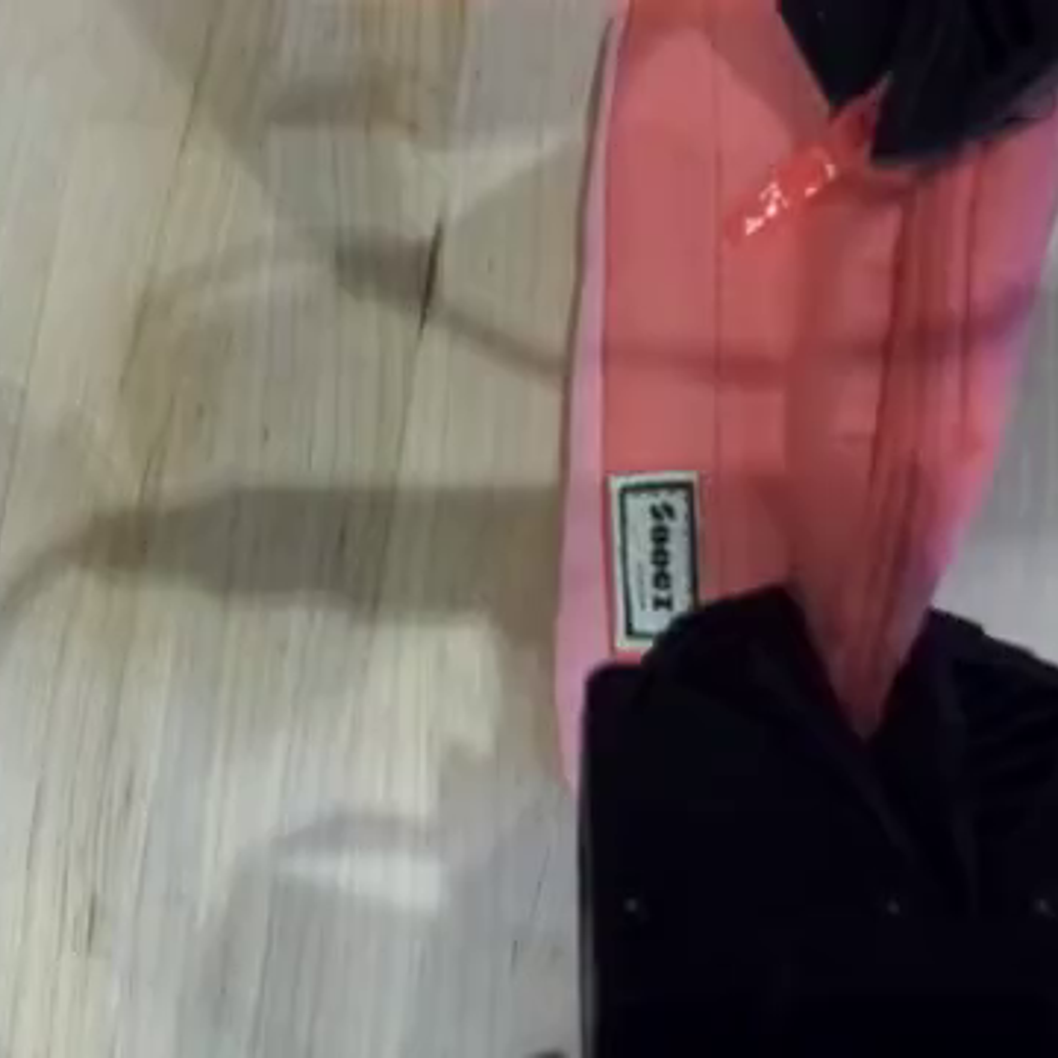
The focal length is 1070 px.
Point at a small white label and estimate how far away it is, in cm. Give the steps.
Pixel: (650, 498)
Opposite edges: (615, 563), (697, 561)
Span in the image = √((697 - 615)² + (563 - 561)²) = 82 px
Real span ≈ 1.7 cm
Depth = focal length × real span / span in the image = 1070 × 1.7 / 82 = 22.2 cm
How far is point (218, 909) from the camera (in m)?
0.251
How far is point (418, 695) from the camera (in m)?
0.259
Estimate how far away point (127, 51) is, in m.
0.269
